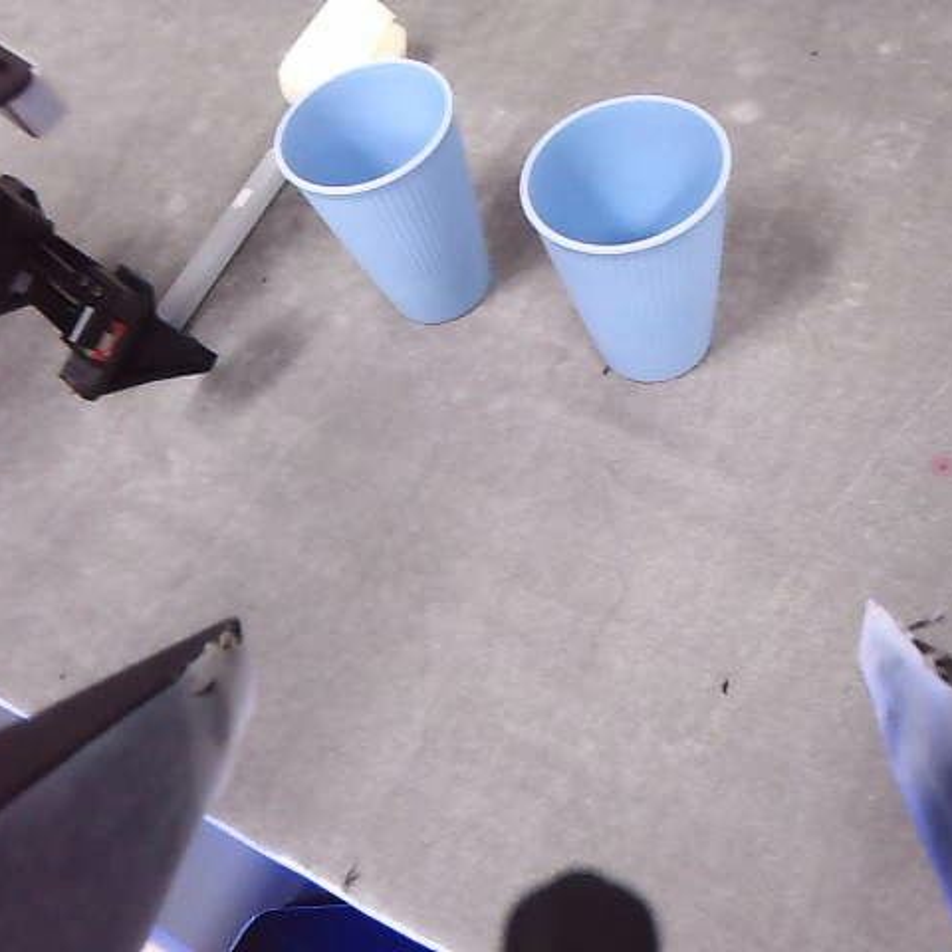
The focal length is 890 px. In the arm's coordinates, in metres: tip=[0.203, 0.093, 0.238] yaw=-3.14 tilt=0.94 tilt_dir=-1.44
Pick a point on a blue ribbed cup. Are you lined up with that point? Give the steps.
Blue ribbed cup: pixel (367, 143)
Where the gripper would land, going straight down: (664, 876)
Gap right in the picture ≈ -0.123 m
Gap up in the picture ≈ 0.315 m
Picture right, in the arm's axes = (cos(yaw), sin(yaw)) = (cos(-3.14), sin(-3.14)) = (-1.000, -0.002)
Picture up, in the arm's axes = (-sin(yaw), cos(yaw)) = (0.002, -1.000)
Move = gap right · picture right + gap up · picture up = -0.123 · (-1.000, -0.002) + 0.315 · (0.002, -1.000) = (0.124, -0.315) m
Goal = tip + move = (0.203, 0.093) + (0.124, -0.315) = (0.327, -0.222) m
Distance to move = √(0.124² + (-0.315)²) = 0.339 m
Lined up (within 0.02 m)? 0.339 ≥ 0.02, so no
